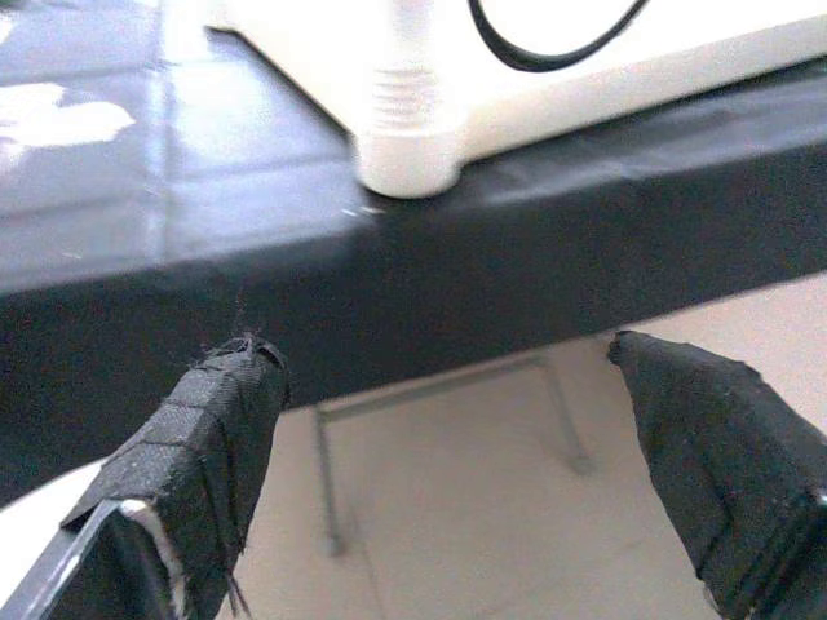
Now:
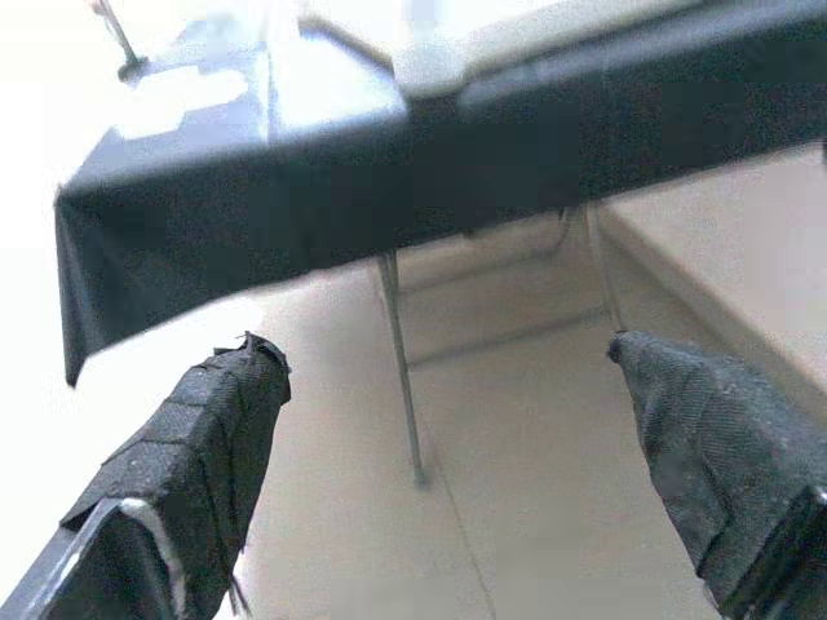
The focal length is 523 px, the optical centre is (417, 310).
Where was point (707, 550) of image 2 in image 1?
on the gripper
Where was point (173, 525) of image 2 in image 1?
on the gripper
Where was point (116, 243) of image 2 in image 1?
out of view
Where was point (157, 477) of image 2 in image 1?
on the gripper
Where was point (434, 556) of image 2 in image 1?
out of view
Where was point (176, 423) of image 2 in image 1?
on the gripper
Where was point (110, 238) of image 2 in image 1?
out of view
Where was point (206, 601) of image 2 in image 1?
on the gripper
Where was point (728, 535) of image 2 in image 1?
on the gripper
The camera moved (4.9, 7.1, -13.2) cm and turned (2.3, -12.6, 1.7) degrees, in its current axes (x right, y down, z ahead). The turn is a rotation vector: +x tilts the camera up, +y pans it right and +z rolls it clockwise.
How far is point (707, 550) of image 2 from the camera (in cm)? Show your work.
Match in image 1: it moves with the camera, so can't triangulate
Estimated depth ~ 7.3 cm
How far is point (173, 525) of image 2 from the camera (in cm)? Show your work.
Match in image 1: it moves with the camera, so can't triangulate
Estimated depth ~ 6.2 cm
